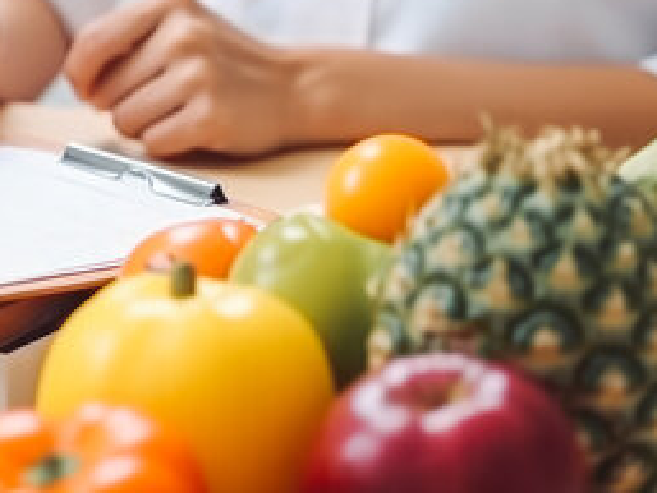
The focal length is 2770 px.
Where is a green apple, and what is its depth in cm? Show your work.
Pixel: (320, 279)
Edge pixels: (274, 223), (364, 369)
Apparent size = sqrt((364 - 274)**2 + (369 - 223)**2) = 172 px
Real size ~ 6.4 cm
Distance from the camera = focal length * real size / apparent size = 2770 * 6.4 / 172 = 103.1 cm
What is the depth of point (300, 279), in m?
1.027
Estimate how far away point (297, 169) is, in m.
1.523
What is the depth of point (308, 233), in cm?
104.2
